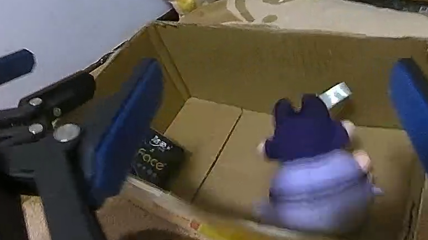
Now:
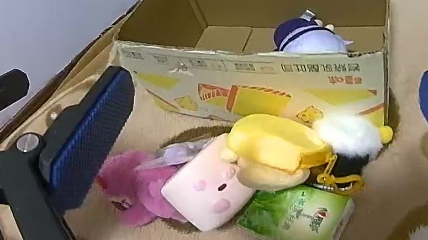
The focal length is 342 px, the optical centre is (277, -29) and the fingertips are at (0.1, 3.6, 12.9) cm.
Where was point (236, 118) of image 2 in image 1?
[203, 239]
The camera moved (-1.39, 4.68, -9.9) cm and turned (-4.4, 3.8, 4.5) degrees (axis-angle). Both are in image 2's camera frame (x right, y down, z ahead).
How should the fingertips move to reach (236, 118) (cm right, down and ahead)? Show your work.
Match in image 1: (203, 239)
Lens distortion: too large to triangulate
Depth ≈ 31.3 cm
Right of the camera ≈ -4.1 cm
Down from the camera ≈ 14.5 cm
From the fingertips = (right, down, depth) − fingertips = (-4.1, 14.5, 31.3) − (0.1, 3.6, 12.9) = (-4.2, 10.9, 18.4) cm
Between the fingers? no
